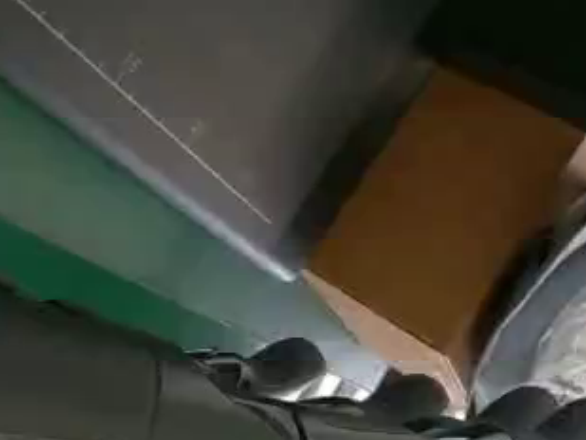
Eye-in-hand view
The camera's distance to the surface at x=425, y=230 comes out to 46.2 centimetres.
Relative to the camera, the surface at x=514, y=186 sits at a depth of 45.8 centimetres.
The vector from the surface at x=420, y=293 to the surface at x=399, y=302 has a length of 1.3 centimetres.
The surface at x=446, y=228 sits 46.0 centimetres from the camera.
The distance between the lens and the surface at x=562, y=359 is 43.3 centimetres.
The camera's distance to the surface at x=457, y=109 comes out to 46.5 centimetres.
